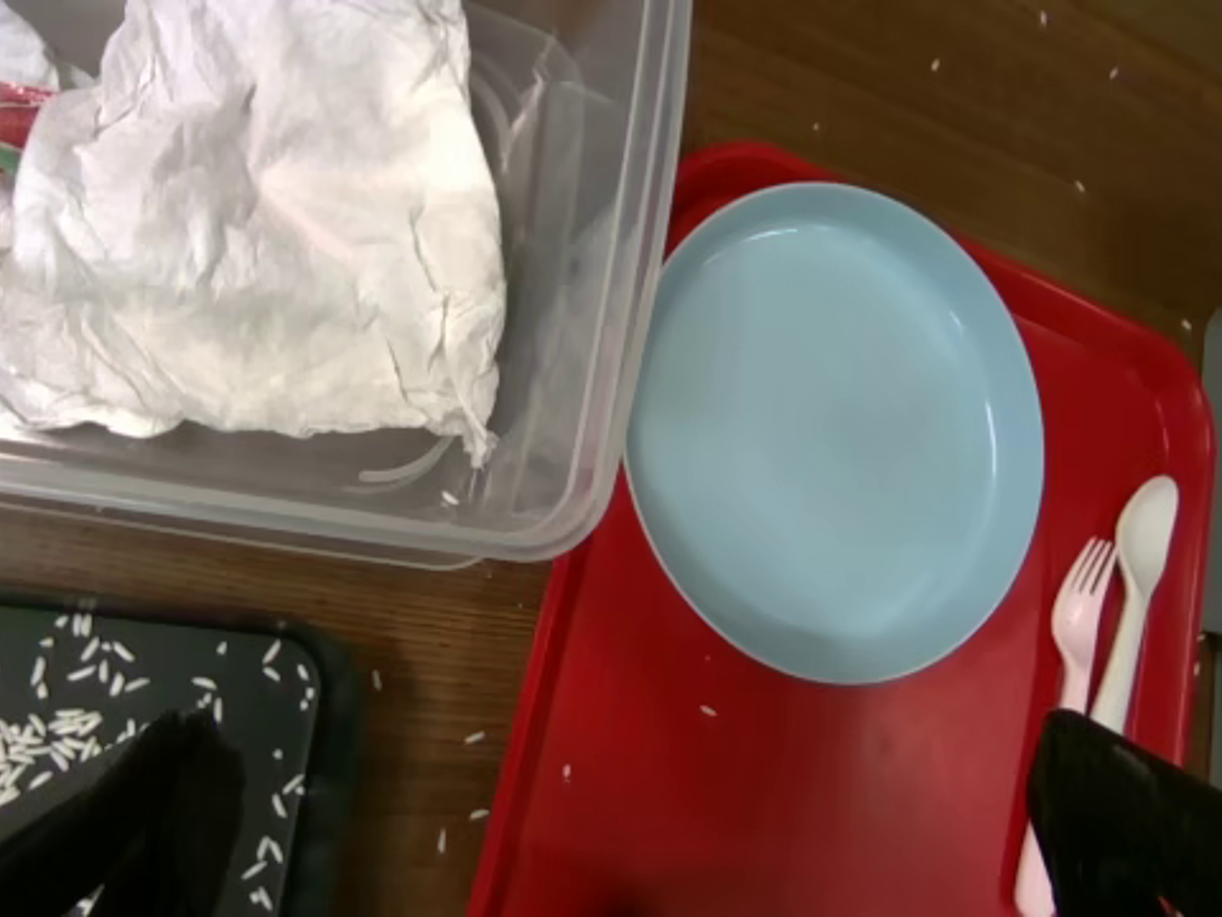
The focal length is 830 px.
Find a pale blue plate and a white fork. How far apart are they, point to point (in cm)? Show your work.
Pale blue plate: pixel (833, 431), depth ≈ 32.2 cm
White fork: pixel (1078, 610), depth ≈ 35.3 cm
Difference across the image ≈ 13.6 cm
Depth difference = 35.3 - 32.2 = 3.1 cm
Total distance = sqrt(difference across the image^2 + depth difference^2) = sqrt(13.6^2 + 3.1^2) = 13.9 cm
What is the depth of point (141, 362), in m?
0.219
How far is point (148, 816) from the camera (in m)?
0.079
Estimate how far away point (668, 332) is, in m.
0.300
